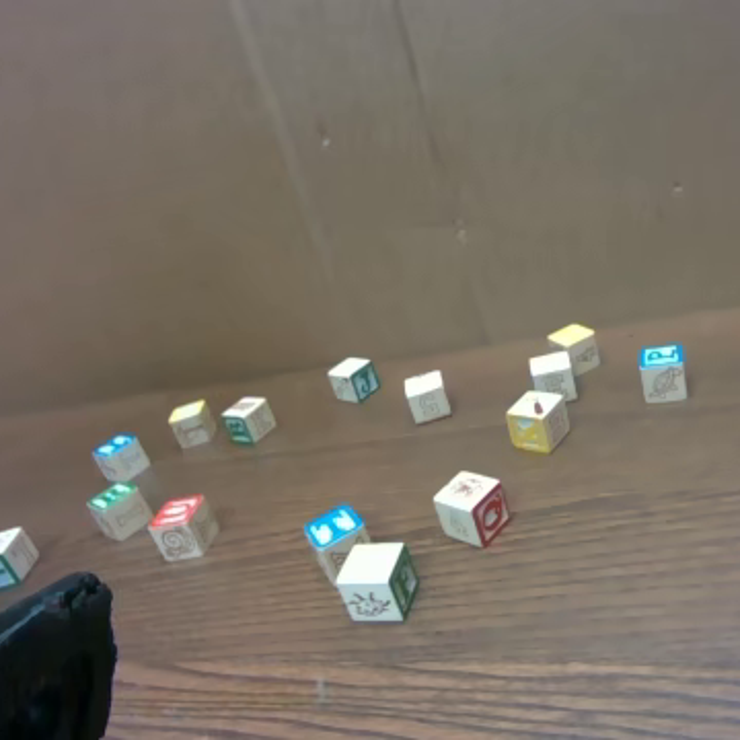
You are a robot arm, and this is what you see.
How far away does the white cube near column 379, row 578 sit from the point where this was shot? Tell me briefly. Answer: 343 mm from the camera.
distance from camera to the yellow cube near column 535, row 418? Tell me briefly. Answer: I'd say 449 mm.
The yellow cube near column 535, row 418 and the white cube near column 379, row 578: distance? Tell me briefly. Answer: I get 159 mm.
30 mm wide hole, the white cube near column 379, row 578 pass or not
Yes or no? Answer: no
